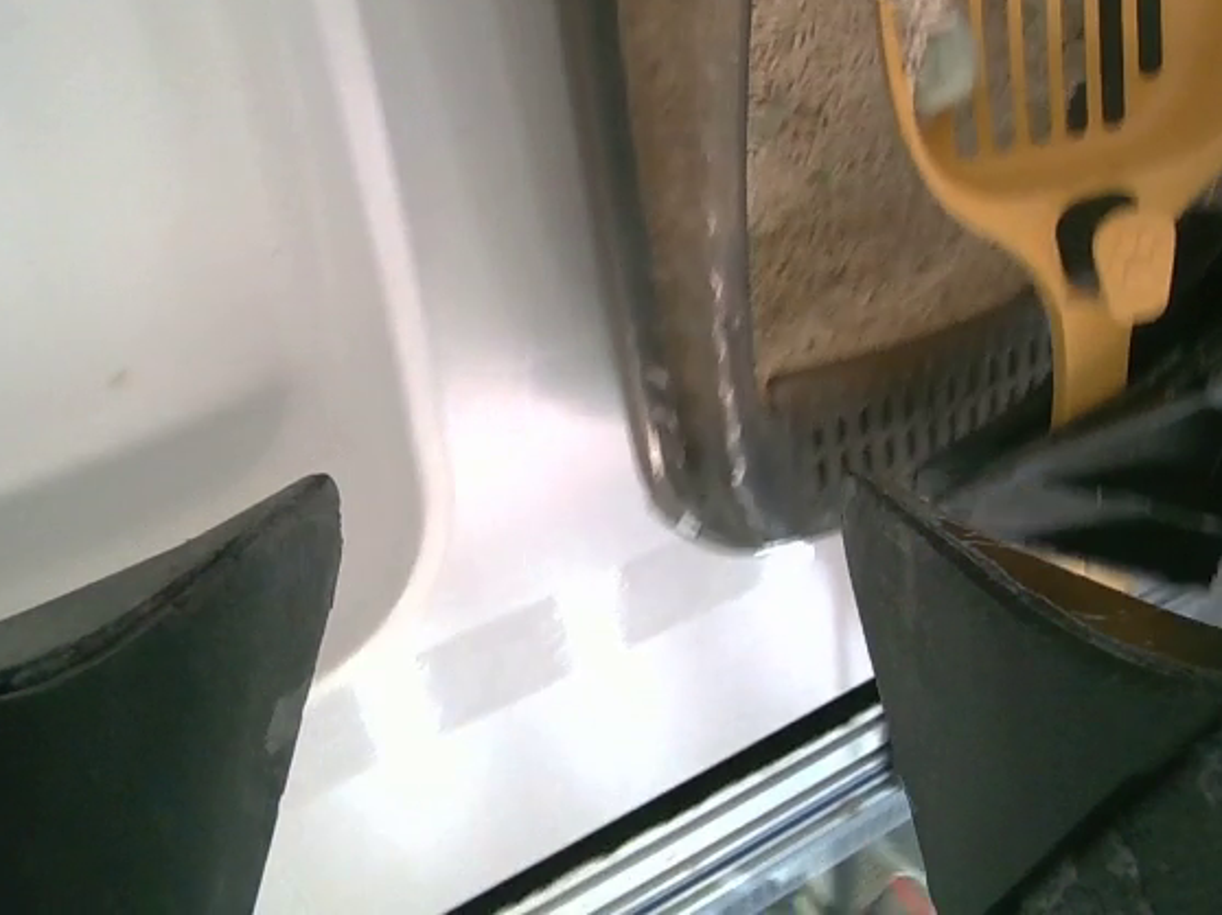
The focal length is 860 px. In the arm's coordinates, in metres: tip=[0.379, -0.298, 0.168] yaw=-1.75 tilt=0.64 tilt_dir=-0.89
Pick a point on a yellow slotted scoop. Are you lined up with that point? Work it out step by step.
Yellow slotted scoop: at (1080, 193)
Going straight down, the gripper lands at: (398, 290)
Gap right in the picture ≈ 0.156 m
Gap up in the picture ≈ 0.034 m
Picture right, in the arm's axes = (cos(yaw), sin(yaw)) = (cos(-1.75), sin(-1.75)) = (-0.178, -0.984)
Picture up, in the arm's axes = (-sin(yaw), cos(yaw)) = (0.984, -0.178)
Move = gap right × picture right + gap up × picture up = 0.156 × (-0.178, -0.984) + 0.034 × (0.984, -0.178) = (0.006, -0.160) m
New position = tip + move = (0.379, -0.298) + (0.006, -0.160) = (0.385, -0.458) m
Distance to move = √(0.006² + (-0.160)²) = 0.160 m
Lined up (within 0.02 m)? 0.160 ≥ 0.02, so no
